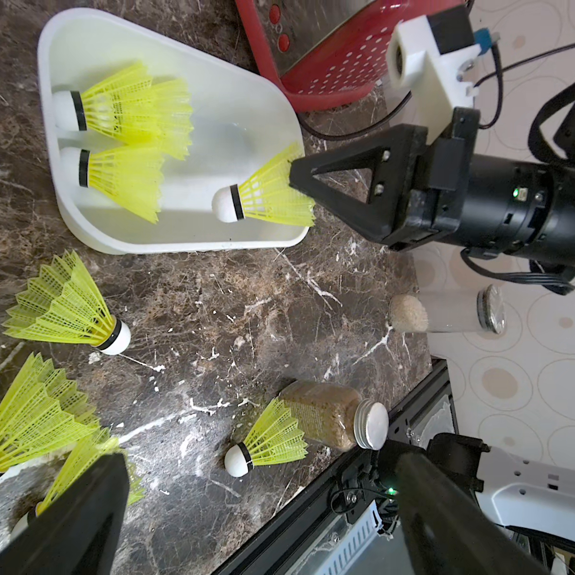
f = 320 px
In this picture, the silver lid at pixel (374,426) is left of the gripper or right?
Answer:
right
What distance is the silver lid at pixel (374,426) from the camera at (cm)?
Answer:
~31.0 centimetres
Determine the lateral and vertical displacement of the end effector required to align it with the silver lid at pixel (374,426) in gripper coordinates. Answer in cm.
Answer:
right by 11.1 centimetres; down by 16.4 centimetres
